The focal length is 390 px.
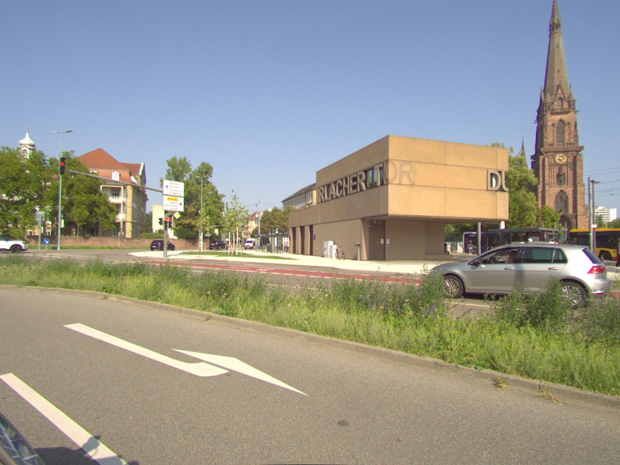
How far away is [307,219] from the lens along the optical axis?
37312 millimetres

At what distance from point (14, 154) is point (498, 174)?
285 feet

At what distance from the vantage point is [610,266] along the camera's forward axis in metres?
8.40

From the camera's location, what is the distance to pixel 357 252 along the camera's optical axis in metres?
26.8

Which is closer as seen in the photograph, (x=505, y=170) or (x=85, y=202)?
(x=505, y=170)

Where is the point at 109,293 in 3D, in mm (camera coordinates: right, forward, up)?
(-4753, 9125, -1418)

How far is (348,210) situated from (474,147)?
9.32 metres

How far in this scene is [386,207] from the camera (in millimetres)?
23122

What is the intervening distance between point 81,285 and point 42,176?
78935 mm

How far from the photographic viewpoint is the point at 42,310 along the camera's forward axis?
777 centimetres

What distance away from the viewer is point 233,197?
34603 millimetres

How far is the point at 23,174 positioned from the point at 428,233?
79.2 meters

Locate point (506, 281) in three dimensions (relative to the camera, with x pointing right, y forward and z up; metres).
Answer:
(4.82, 9.52, -1.16)

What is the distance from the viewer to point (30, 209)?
71.5 meters

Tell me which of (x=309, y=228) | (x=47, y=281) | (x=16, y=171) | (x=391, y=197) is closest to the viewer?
(x=47, y=281)

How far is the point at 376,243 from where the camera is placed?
2672cm

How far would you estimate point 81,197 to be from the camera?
248 feet

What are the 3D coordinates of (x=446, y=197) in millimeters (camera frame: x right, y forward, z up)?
(8504, 24189, 2104)

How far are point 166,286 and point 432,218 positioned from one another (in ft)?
62.1

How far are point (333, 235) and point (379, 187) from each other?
7.89 metres

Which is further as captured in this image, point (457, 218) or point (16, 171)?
point (16, 171)

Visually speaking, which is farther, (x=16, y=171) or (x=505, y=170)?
(x=16, y=171)

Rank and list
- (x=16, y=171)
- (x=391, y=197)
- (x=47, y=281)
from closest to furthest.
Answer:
(x=47, y=281)
(x=391, y=197)
(x=16, y=171)
